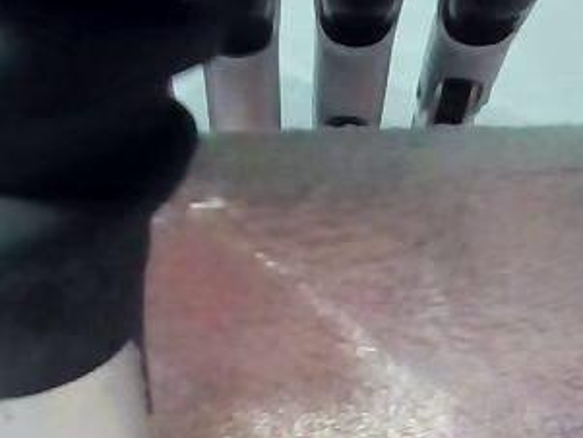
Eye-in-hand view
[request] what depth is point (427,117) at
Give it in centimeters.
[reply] 13.0
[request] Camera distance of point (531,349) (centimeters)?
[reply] 11.5
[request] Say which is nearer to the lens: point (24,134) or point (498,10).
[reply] point (24,134)
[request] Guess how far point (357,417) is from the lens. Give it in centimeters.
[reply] 11.2
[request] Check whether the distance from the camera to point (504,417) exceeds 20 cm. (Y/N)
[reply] N.
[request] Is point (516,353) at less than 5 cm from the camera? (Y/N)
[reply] N.
